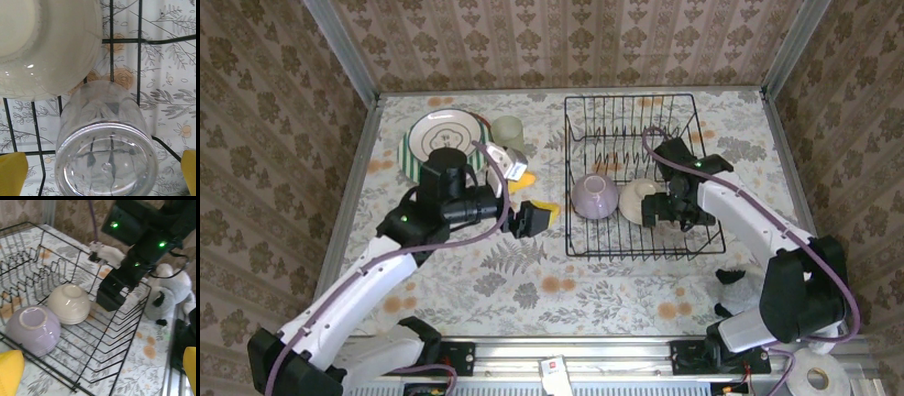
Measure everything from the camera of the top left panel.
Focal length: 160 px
In this photo, does the spot at pixel x=36, y=156 lie less than 4 inches from the point the shot was taken from? -> No.
what depth is the spot at pixel x=54, y=145 at -> 7.5 inches.
I'm trying to tell which is farther from the camera, the spot at pixel x=3, y=30 or the spot at pixel x=168, y=20. -> The spot at pixel x=168, y=20.
Tell me which of the spot at pixel x=142, y=132 and the spot at pixel x=183, y=113 is more distant from the lens. -> The spot at pixel x=183, y=113.
How far is the spot at pixel x=61, y=149 from me, looking through this camera? -> 3.7 inches.
